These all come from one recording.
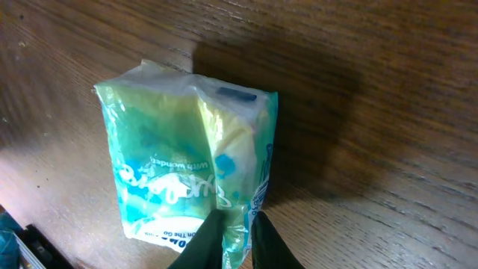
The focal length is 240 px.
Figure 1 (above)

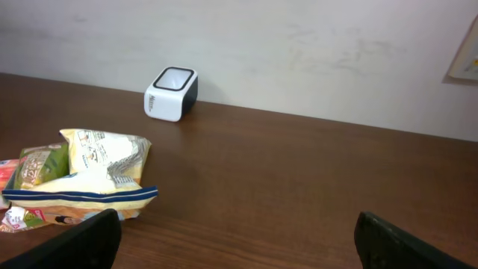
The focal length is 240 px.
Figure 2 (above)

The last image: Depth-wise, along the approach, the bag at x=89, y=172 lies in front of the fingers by 13.9 cm.
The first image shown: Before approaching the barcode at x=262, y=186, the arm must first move 0.9 cm to the right and 2.2 cm up.
